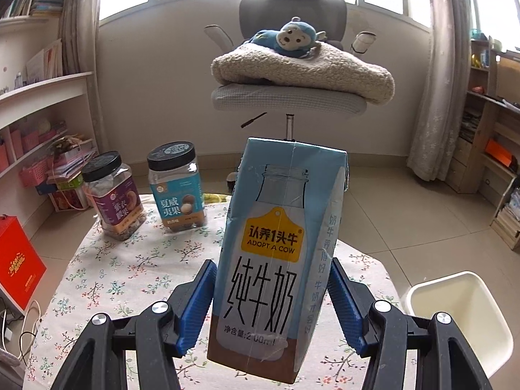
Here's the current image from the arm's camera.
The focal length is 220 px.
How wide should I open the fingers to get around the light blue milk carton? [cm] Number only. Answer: 5.0
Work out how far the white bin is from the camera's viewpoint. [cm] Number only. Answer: 30.6
